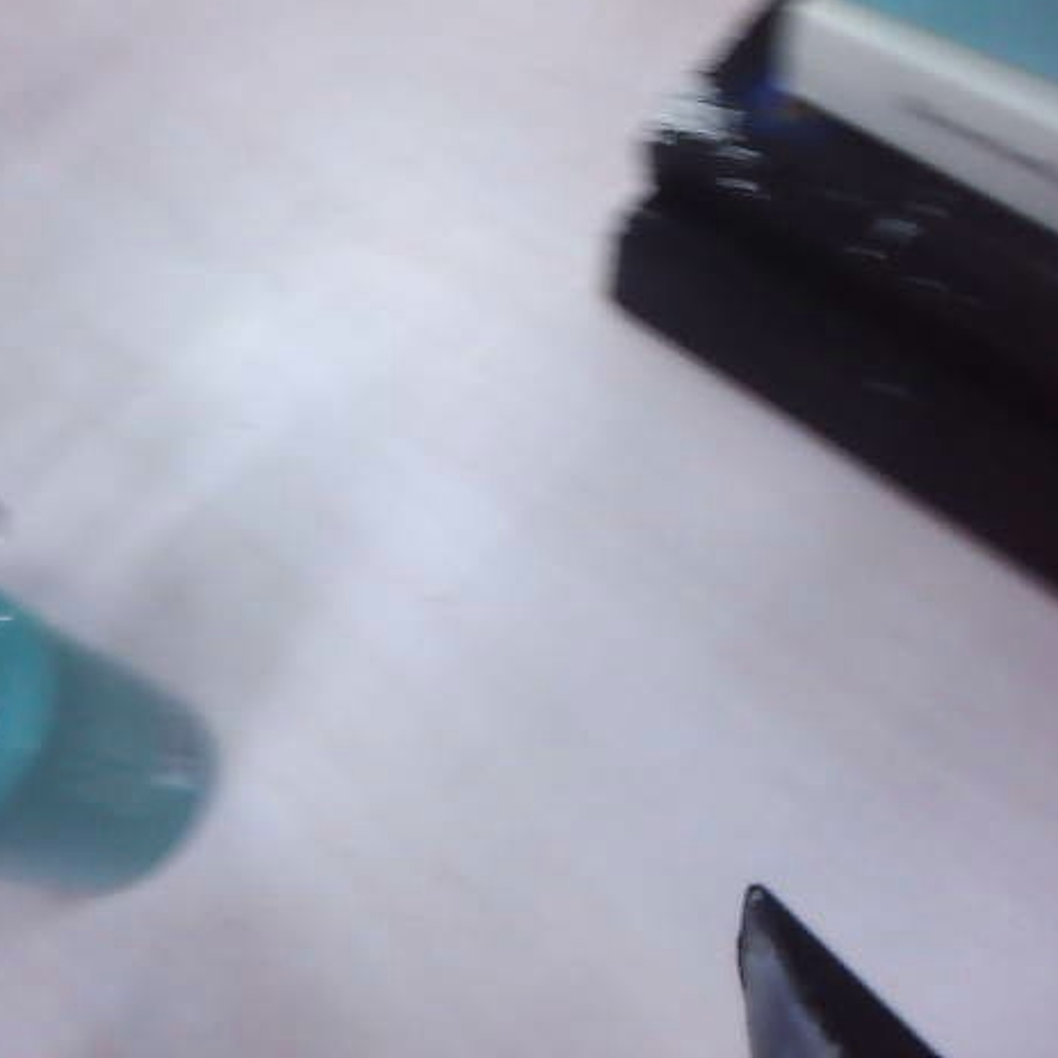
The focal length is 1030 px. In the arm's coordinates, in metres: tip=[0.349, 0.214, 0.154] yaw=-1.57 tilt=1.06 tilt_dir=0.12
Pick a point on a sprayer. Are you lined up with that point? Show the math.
Sprayer: at (3, 751)
Where the gripper would land if lowered vertically: (521, 997)
Offset right in the picture: about -0.076 m
Offset up in the picture: about 0.032 m
Picture right, in the arm's axes = (cos(yaw), sin(yaw)) = (cos(-1.57), sin(-1.57)) = (0.001, -1.000)
Picture up, in the arm's axes = (-sin(yaw), cos(yaw)) = (1.000, 0.001)
Move = offset right * picture right + offset up * picture up = -0.076 * (0.001, -1.000) + 0.032 * (1.000, 0.001) = (0.032, 0.076) m
New position = tip + move = (0.349, 0.214) + (0.032, 0.076) = (0.381, 0.290) m
Distance to move = sqrt(0.032^2 + 0.076^2) = 0.082 m
Lined up (within 0.02 m)? 0.082 >= 0.02, so no
